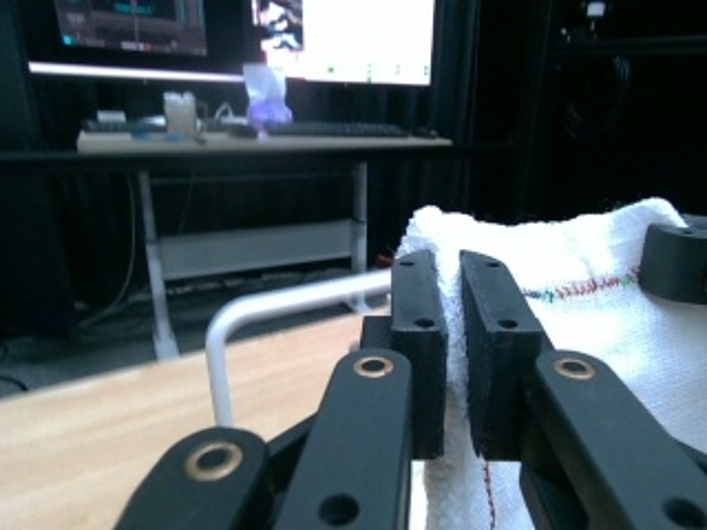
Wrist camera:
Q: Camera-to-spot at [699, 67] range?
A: 1.05 m
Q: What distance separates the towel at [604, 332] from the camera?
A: 0.14 m
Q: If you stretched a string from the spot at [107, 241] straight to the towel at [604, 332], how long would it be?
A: 2.02 m
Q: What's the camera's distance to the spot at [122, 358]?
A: 1.68 m
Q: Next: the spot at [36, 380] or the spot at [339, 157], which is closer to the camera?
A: the spot at [339, 157]
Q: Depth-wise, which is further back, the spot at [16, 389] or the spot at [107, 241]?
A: the spot at [107, 241]
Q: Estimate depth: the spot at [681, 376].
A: 0.14 m
